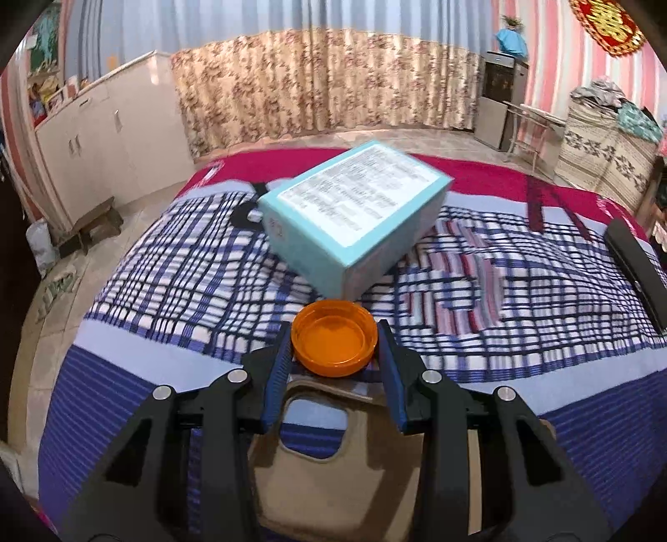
How far away does the spot at pixel (x=210, y=212) sit from the point where this was shot, in centimeters? Answer in JSON.
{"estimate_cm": 20.4}
Give me the difference in range between the spot at pixel (x=402, y=100) and the spot at pixel (x=119, y=181), the first being farther. (Unit: centimeters) Answer in JSON.
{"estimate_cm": 83.5}
From this vantage point, how far off is the spot at pixel (x=372, y=262), in centimeters? Answer in JSON.
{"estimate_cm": 12.9}
I'd like to know which is nearer the camera: the spot at pixel (x=271, y=249) or the spot at pixel (x=276, y=159). Answer in JSON.
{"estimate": "spot at pixel (x=271, y=249)"}
The spot at pixel (x=268, y=343) is how far from the camera, in centimeters? Answer in JSON.
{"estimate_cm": 12.4}
